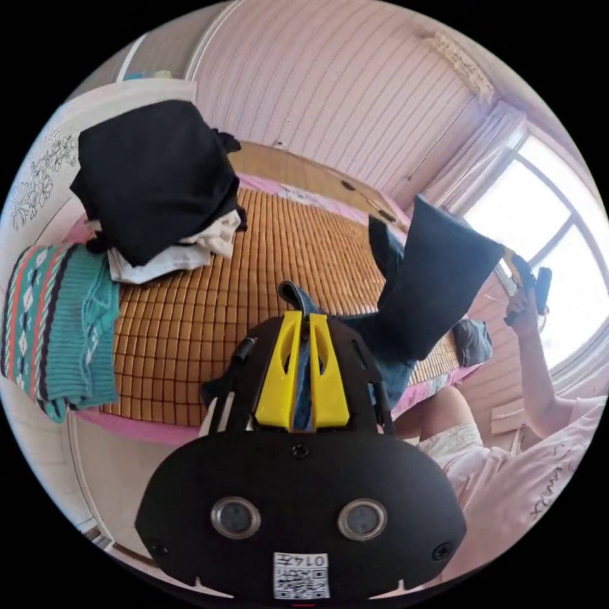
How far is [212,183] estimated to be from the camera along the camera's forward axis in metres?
0.255

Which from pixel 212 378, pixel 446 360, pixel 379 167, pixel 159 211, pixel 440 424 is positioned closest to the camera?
pixel 159 211

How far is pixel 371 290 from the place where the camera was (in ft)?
2.621

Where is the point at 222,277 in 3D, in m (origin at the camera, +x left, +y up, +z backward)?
(0.263, 0.102, -0.512)

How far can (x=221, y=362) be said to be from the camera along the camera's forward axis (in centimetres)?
40.0

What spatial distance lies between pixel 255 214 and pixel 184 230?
545 mm

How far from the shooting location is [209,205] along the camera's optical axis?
27.0cm

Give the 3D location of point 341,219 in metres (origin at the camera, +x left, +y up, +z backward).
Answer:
(-0.215, 0.584, -1.048)

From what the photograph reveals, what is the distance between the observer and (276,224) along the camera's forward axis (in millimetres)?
747

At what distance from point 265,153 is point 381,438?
6.374ft

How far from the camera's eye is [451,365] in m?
0.831

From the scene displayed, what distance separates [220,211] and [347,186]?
5.662ft

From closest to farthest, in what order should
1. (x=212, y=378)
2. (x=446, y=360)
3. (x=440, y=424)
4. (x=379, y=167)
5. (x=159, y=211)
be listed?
(x=159, y=211) < (x=212, y=378) < (x=440, y=424) < (x=446, y=360) < (x=379, y=167)

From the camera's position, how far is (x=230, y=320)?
18.08 inches

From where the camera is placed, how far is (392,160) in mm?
1763

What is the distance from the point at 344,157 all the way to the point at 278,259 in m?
2.147

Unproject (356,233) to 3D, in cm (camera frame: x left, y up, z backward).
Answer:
(-29.8, 47.5, -102.7)

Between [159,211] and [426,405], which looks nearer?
[159,211]

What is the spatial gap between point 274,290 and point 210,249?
0.774 ft

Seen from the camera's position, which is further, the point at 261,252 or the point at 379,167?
the point at 379,167

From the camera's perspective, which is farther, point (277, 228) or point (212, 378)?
point (277, 228)

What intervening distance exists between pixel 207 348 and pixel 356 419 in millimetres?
436

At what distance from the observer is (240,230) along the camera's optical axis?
1.822 ft
